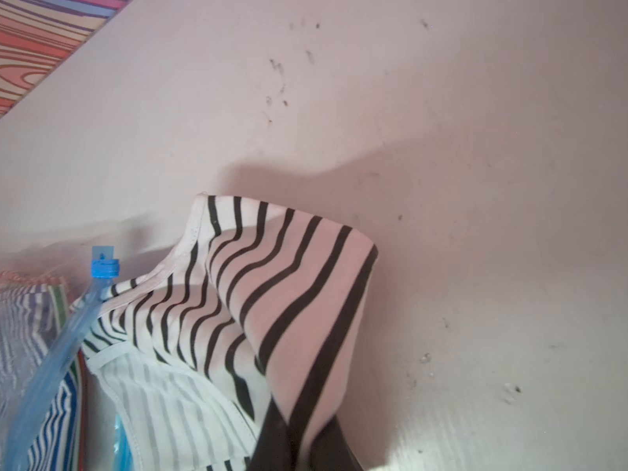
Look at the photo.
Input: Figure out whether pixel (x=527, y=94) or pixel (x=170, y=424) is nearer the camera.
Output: pixel (x=527, y=94)
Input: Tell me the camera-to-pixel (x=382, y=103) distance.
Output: 0.171 meters
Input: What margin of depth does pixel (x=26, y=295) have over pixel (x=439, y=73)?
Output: 0.070 meters
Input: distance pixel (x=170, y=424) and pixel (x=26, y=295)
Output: 0.190 meters
